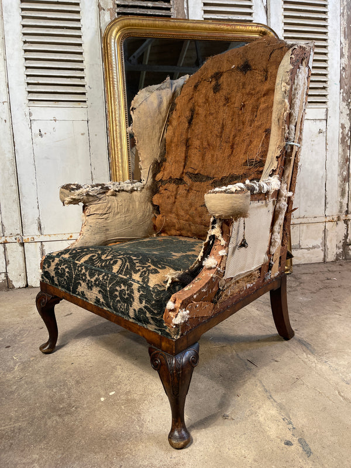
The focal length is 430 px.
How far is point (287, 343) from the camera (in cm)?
164.7
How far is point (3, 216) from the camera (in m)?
2.285
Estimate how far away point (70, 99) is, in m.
2.261
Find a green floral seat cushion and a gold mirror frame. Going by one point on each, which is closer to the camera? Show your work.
Green floral seat cushion: at (123, 276), depth ~ 124.5 cm
Gold mirror frame: at (119, 70), depth ~ 222.8 cm
Compare the depths: 124.5 < 222.8
Closer to the camera: green floral seat cushion
